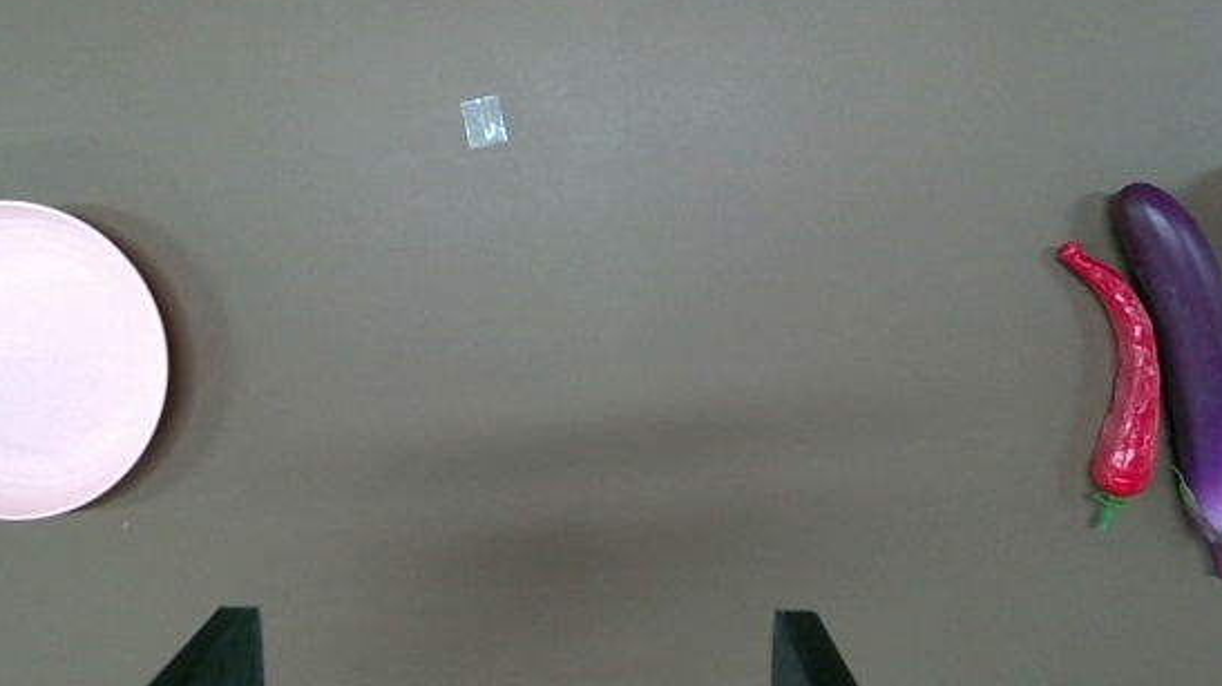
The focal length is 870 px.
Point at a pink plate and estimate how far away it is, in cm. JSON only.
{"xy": [10, 336], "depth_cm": 54.7}
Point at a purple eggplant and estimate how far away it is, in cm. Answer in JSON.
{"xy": [1165, 246], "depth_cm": 50.3}
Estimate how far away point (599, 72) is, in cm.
53.5
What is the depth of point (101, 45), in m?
0.540
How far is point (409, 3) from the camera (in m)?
0.535
